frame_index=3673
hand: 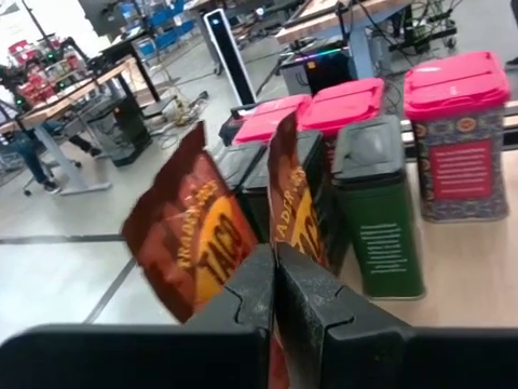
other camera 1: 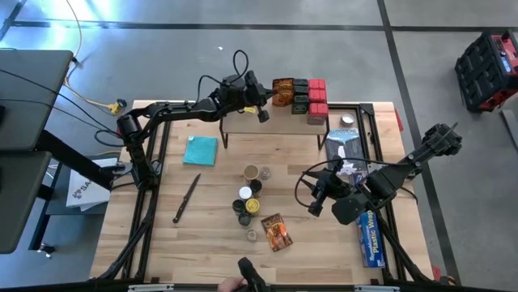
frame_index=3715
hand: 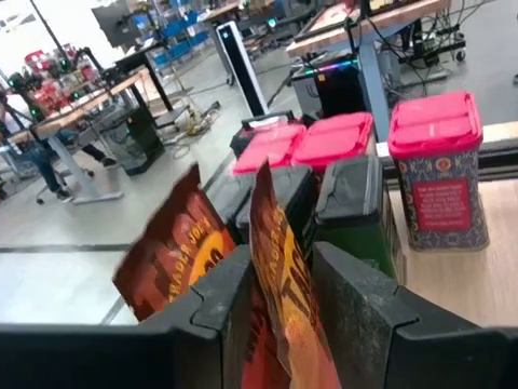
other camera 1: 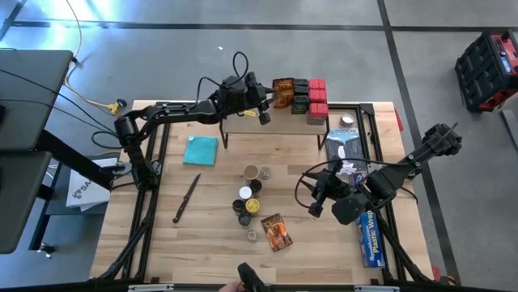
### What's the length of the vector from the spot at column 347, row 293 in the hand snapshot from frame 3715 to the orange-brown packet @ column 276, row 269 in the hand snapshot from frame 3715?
0.1ft

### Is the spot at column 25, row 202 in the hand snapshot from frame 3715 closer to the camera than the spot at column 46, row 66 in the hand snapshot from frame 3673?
no

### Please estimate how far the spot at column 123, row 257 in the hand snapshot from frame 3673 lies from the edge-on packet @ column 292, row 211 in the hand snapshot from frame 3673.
7.2ft

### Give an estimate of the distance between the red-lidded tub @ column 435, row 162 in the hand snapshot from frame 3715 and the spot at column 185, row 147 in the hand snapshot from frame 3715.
11.9ft

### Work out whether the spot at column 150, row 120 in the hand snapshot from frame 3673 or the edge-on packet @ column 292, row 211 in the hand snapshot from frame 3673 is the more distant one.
the spot at column 150, row 120 in the hand snapshot from frame 3673

